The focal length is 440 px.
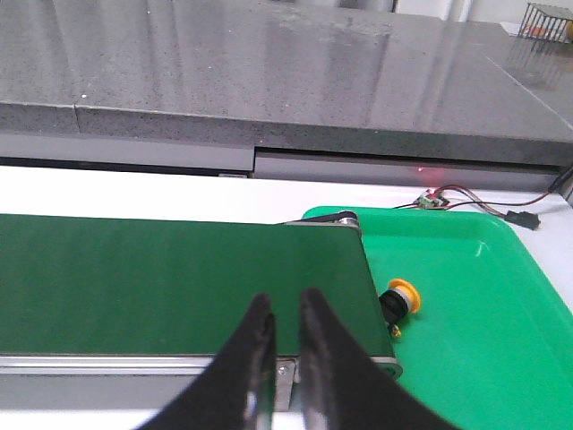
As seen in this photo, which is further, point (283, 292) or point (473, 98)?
point (473, 98)

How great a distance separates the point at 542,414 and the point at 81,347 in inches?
14.81

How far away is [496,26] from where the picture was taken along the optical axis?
1.052 meters

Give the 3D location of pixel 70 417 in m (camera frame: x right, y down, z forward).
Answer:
(-0.164, 0.164, 0.343)

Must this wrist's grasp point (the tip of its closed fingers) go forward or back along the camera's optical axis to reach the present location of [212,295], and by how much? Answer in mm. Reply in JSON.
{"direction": "forward", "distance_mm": 245}

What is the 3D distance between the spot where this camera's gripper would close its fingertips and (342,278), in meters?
0.280

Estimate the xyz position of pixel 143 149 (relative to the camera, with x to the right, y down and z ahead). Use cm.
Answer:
(-18.4, -7.3, 58.3)

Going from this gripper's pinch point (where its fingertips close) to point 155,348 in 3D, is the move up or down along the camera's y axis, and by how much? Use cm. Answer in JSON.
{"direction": "down", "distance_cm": 7.2}

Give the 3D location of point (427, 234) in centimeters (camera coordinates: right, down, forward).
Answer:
(17.7, 3.6, 54.4)

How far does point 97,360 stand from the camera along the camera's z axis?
0.312 metres

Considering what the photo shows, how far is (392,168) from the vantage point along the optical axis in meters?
0.629

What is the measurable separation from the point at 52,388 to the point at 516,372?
1.318ft

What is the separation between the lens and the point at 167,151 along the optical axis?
0.590 meters

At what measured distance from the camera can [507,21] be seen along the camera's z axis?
3.551 feet

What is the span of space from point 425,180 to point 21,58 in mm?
592

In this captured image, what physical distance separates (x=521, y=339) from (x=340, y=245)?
0.202 m

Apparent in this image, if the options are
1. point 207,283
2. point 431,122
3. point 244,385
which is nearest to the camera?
point 244,385

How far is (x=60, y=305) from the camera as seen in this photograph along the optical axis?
339 mm

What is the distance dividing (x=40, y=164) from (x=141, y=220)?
25.7 cm

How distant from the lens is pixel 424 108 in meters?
0.633

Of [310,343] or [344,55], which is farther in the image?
[344,55]

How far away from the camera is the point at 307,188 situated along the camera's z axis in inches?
23.99

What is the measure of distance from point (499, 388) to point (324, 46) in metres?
0.621

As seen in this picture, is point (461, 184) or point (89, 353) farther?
point (461, 184)

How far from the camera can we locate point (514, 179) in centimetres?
64.8

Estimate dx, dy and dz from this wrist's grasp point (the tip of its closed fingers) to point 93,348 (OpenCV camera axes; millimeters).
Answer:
(-137, 70, 198)

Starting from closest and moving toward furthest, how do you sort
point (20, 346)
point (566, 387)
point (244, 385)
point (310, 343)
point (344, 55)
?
point (244, 385), point (310, 343), point (20, 346), point (566, 387), point (344, 55)
